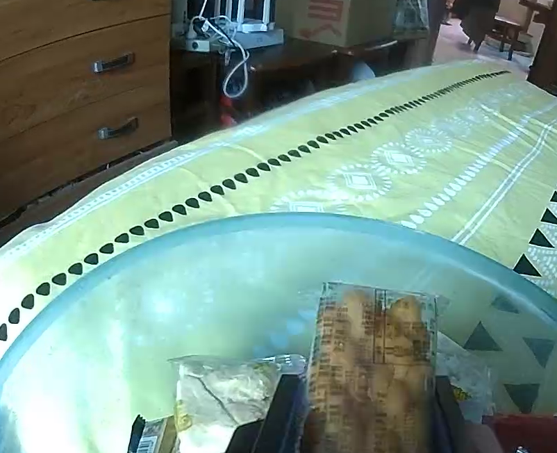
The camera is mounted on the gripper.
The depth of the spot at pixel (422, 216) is 47.5 centimetres.
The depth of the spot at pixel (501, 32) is 369.0 centimetres.
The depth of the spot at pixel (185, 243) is 23.3 centimetres.
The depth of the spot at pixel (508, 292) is 22.8 centimetres.
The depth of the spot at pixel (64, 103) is 88.8 centimetres.
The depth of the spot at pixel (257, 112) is 131.1 centimetres.
